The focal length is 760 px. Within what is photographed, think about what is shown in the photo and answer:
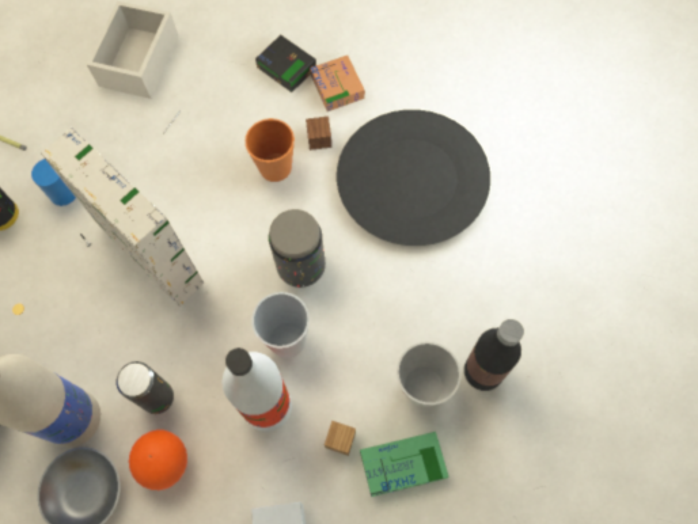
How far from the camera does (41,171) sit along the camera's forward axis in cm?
121.8

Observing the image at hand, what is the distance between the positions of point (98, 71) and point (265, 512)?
80.5 cm

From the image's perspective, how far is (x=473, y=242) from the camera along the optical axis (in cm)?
125.0

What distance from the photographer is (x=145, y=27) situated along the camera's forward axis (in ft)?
4.575

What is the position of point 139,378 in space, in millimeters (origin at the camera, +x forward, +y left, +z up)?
(1041, 291, -161)

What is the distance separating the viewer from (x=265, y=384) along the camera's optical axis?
95.4 centimetres

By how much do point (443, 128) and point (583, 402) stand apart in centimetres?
49.8

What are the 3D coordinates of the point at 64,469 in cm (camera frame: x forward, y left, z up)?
(111.9, 42.5, -30.9)

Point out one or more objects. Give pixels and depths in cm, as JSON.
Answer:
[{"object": "bowl", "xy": [79, 492], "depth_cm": 111.4}, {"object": "box", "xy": [337, 83], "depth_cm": 132.8}, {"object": "jar", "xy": [298, 247], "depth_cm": 109.7}]

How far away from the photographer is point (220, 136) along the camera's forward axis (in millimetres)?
1327

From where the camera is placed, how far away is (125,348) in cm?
119.4

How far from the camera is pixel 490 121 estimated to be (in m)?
1.329

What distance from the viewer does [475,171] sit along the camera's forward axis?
4.205 ft
